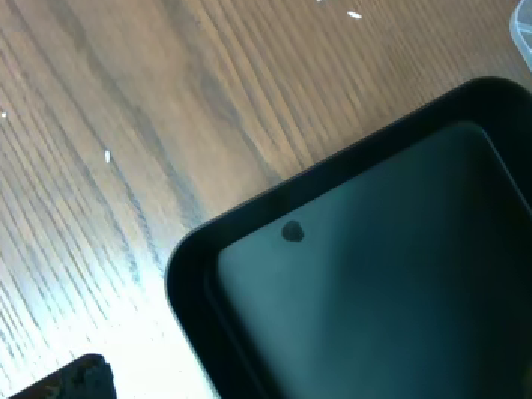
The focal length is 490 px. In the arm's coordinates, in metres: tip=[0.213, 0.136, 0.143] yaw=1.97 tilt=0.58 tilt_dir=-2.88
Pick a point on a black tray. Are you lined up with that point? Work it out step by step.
Black tray: pixel (376, 290)
Where the gripper would land: (289, 308)
Offset right in the image ≈ 0.045 m
Offset up in the image ≈ 0.009 m
Image right, in the arm's axes = (cos(yaw), sin(yaw)) = (cos(1.97), sin(1.97)) = (-0.389, 0.921)
Image up, in the arm's axes = (-sin(yaw), cos(yaw)) = (-0.921, -0.389)
Move = offset right × image right + offset up × image up = 0.045 × (-0.389, 0.921) + 0.009 × (-0.921, -0.389) = (-0.026, 0.038) m
New position = tip + move = (0.213, 0.136) + (-0.026, 0.038) = (0.187, 0.174) m
Length of the move = √((-0.026)² + 0.038²) = 0.046 m
Lined up (within 0.02 m)? 0.046 ≥ 0.02, so no
